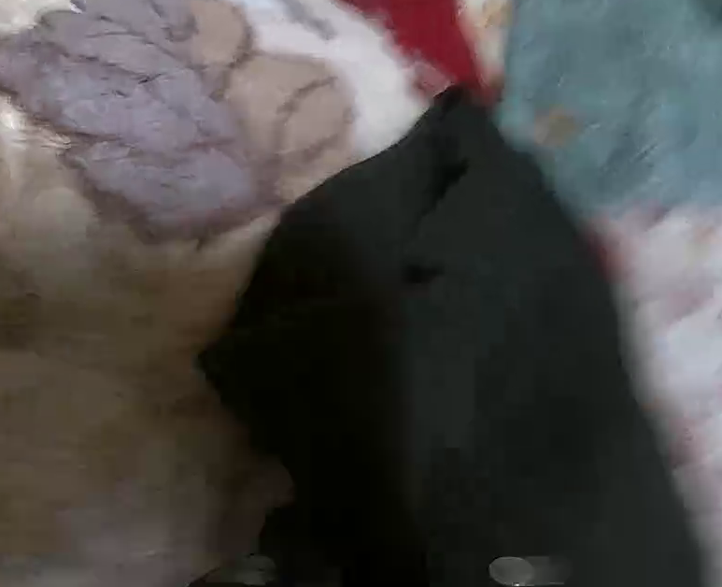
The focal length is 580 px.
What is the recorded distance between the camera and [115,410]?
101 millimetres

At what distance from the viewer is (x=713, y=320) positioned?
1.262 ft

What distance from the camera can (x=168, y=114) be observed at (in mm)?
138

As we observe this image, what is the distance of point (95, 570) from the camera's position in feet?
0.284

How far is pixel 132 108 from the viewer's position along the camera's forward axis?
130mm

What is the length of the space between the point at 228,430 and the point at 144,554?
0.033 m

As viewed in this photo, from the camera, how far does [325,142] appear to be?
0.181 meters

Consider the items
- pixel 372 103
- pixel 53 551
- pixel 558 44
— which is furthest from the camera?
pixel 558 44

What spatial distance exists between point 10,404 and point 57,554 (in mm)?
28

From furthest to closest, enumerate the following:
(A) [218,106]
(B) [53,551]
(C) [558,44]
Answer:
1. (C) [558,44]
2. (A) [218,106]
3. (B) [53,551]

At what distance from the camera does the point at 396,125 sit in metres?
0.222

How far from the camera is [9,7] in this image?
0.115m

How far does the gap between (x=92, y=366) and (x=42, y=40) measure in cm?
8.5

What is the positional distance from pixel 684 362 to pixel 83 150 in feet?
1.421

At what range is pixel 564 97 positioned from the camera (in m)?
0.346

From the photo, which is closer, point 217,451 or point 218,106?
point 217,451

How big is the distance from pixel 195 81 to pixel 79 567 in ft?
0.416

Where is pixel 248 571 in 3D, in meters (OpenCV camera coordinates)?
(-0.018, 0.044, 0.083)

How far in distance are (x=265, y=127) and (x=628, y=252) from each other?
312 mm

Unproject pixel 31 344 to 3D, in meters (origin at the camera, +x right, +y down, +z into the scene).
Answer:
(-0.061, 0.009, 0.094)

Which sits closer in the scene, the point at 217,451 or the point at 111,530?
the point at 111,530

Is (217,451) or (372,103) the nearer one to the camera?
(217,451)

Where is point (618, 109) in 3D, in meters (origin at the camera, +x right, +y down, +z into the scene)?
(0.167, -0.122, 0.336)
